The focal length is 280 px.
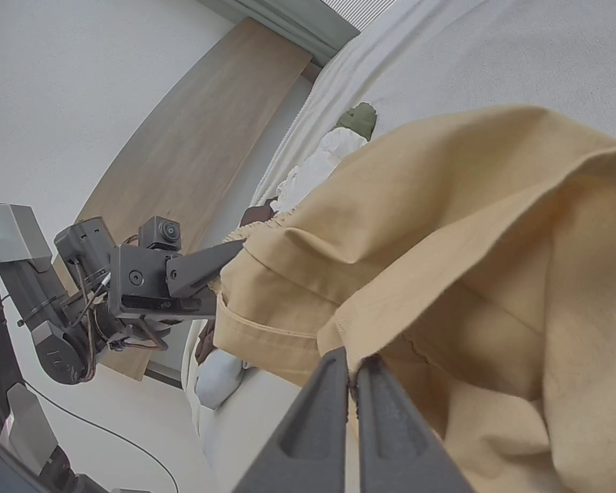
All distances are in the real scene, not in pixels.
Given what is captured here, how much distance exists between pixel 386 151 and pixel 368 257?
0.174ft

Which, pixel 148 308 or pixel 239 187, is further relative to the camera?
pixel 239 187

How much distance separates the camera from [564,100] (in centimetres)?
12.8

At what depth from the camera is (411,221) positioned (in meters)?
0.12

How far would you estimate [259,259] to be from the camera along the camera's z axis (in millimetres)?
138

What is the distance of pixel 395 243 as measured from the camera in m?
0.12

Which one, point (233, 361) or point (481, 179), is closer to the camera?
point (481, 179)

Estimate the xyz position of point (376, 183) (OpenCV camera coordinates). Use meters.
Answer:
(0.032, -0.029, 0.124)

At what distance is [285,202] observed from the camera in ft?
1.53

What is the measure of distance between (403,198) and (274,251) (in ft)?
0.22

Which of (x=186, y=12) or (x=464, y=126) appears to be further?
(x=186, y=12)

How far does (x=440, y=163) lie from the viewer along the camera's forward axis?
0.370ft

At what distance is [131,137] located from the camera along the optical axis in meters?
0.84

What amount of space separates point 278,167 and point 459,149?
816 mm

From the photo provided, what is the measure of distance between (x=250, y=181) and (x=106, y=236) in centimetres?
81.7

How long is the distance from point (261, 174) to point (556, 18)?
100.7 centimetres

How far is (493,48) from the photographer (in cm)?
21.2

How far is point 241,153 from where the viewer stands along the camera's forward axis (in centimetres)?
99.1

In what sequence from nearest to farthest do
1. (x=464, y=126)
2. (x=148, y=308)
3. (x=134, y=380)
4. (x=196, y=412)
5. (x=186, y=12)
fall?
(x=464, y=126) → (x=148, y=308) → (x=196, y=412) → (x=134, y=380) → (x=186, y=12)

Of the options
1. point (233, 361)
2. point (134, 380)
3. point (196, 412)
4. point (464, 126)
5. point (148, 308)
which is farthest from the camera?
point (134, 380)

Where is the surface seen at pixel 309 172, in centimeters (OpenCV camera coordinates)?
(0.0, -11.1, 41.1)

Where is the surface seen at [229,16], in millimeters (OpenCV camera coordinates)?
(-432, -1111, 1083)

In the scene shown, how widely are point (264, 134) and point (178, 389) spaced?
3.225ft
